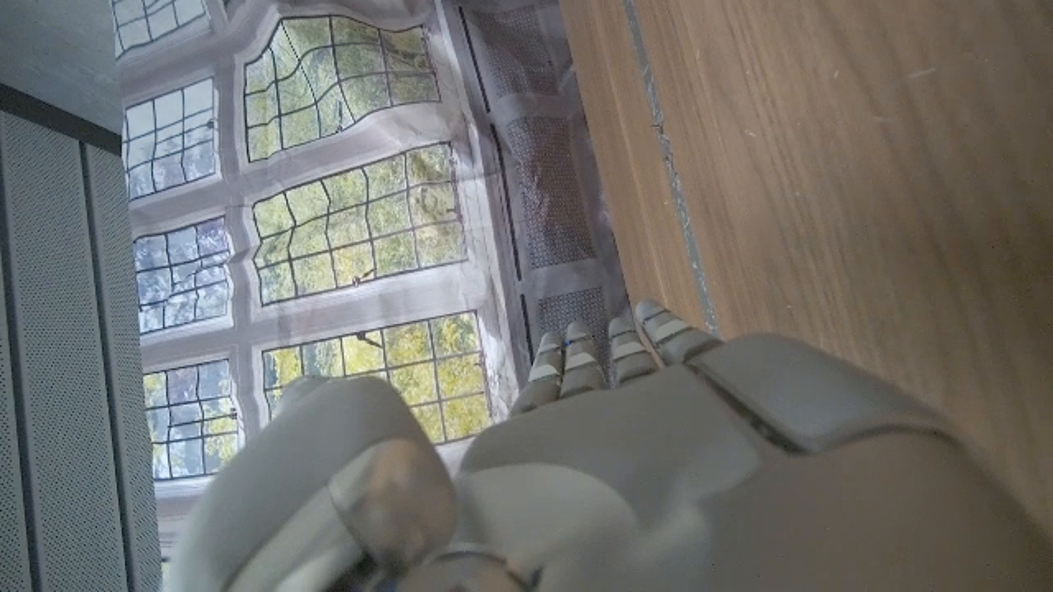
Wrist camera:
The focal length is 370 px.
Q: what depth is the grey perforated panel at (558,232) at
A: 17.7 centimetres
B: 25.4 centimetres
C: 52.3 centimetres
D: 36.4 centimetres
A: C: 52.3 centimetres
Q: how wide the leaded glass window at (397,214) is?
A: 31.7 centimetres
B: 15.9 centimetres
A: B: 15.9 centimetres
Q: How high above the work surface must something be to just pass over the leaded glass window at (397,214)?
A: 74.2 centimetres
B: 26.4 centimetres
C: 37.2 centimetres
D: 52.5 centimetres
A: D: 52.5 centimetres
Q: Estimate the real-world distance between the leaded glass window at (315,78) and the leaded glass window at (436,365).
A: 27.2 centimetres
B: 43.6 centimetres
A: B: 43.6 centimetres
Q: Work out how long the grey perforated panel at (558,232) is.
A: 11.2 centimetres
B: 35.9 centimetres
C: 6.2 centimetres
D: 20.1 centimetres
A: D: 20.1 centimetres
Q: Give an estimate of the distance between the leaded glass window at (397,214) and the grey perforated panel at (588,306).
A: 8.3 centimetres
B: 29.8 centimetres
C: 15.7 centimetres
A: B: 29.8 centimetres
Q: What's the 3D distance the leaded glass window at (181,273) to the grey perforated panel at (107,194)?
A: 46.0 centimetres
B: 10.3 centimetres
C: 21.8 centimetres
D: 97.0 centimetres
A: D: 97.0 centimetres
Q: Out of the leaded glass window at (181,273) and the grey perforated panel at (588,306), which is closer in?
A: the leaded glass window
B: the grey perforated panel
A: B: the grey perforated panel
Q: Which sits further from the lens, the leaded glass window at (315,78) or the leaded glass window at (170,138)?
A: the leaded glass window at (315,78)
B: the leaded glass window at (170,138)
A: B: the leaded glass window at (170,138)
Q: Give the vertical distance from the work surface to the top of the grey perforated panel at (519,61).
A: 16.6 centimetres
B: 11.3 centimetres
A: B: 11.3 centimetres
